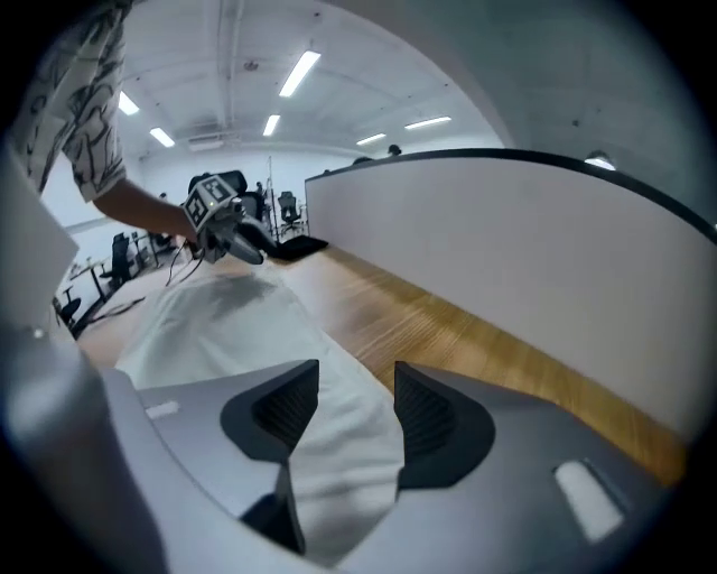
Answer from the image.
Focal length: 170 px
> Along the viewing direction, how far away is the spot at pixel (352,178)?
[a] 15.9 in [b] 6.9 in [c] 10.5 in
a
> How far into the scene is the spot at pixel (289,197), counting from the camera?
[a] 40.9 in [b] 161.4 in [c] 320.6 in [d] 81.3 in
b
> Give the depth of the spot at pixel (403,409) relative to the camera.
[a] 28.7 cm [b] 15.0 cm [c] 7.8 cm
c
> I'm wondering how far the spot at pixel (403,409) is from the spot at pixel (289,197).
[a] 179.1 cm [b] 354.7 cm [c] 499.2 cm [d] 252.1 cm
c
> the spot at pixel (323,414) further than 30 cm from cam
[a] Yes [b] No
b
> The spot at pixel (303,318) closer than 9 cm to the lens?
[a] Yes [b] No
b
